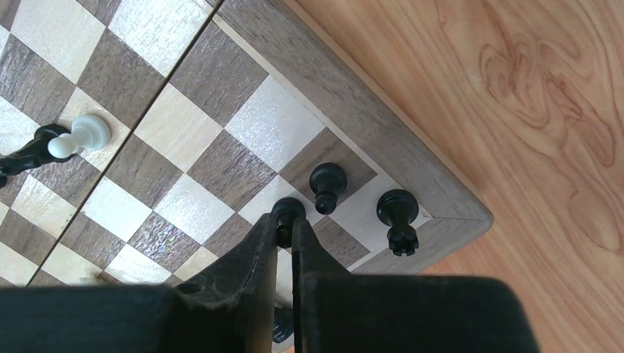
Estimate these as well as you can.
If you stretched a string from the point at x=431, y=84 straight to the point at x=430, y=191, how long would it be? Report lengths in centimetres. 4.6 centimetres
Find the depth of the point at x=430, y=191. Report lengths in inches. 5.8 inches
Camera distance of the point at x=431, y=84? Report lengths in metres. 0.152 metres
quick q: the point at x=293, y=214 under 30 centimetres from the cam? yes
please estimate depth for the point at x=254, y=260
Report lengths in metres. 0.093 metres
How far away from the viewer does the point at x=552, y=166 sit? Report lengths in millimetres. 164 millimetres
